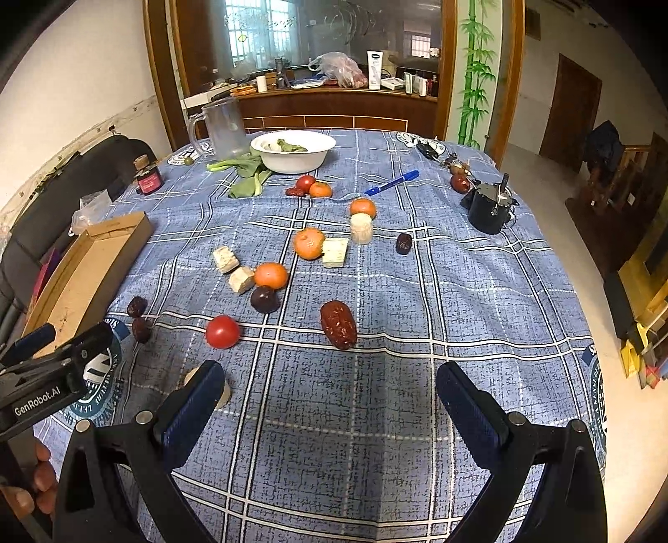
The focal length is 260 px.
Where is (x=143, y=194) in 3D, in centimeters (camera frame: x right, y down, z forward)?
(-42.5, -21.4, 44.0)

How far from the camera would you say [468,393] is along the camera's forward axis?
0.08m

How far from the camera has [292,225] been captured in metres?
0.32

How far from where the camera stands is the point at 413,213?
1.108ft

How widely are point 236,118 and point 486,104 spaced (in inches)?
37.63

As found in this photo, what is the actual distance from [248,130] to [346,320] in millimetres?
1102

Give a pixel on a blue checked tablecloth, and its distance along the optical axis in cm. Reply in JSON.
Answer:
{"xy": [418, 376], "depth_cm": 19.5}

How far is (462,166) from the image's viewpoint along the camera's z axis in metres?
0.40

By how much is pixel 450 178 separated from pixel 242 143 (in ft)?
1.38

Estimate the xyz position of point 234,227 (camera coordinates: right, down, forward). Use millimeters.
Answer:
(-123, -78, 308)

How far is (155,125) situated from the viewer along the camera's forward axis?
1.13 meters

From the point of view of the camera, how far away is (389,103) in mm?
736

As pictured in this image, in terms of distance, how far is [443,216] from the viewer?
0.33m

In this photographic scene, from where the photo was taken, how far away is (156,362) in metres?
0.20

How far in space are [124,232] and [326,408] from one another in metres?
0.45

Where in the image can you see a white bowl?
(294,153)

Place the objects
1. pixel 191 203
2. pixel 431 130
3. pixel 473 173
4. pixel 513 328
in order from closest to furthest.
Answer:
1. pixel 513 328
2. pixel 191 203
3. pixel 473 173
4. pixel 431 130

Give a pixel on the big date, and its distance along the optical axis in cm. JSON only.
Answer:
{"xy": [338, 325], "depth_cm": 20.9}

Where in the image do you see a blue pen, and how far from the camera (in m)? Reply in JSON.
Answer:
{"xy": [393, 182], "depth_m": 0.386}

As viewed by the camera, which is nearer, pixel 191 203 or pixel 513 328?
pixel 513 328

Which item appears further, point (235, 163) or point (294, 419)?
point (235, 163)
